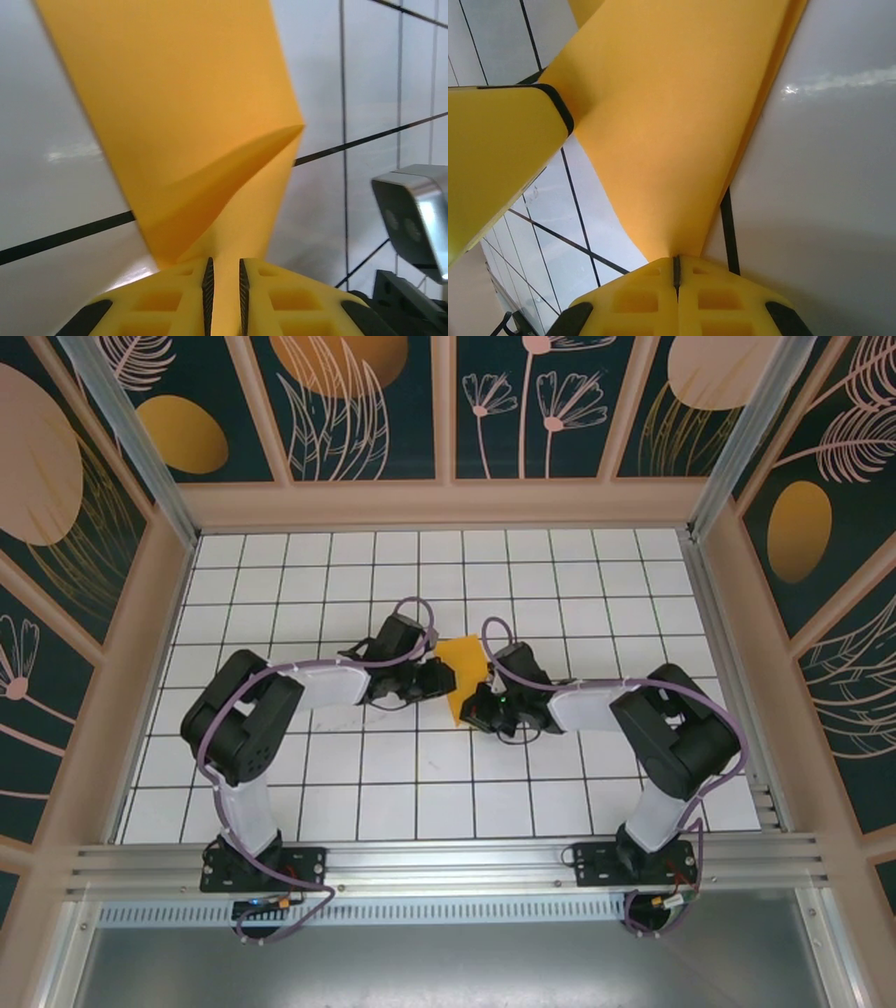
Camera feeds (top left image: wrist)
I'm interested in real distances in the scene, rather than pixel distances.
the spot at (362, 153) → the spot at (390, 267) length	14 cm
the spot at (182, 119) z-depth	11 cm
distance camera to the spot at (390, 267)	27 cm
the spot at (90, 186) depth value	9 cm
